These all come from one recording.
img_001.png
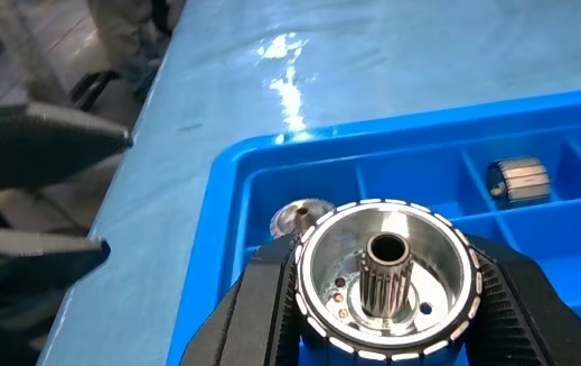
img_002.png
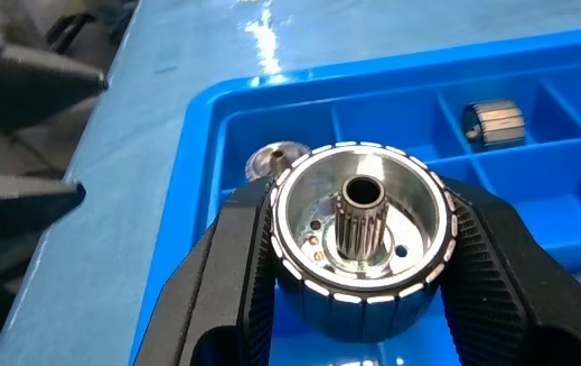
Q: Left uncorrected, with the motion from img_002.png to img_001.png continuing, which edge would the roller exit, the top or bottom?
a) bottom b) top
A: a) bottom
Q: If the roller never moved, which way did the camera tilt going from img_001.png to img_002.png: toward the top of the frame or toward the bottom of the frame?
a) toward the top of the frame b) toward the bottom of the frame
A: b) toward the bottom of the frame
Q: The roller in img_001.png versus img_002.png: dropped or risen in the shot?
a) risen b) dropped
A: b) dropped
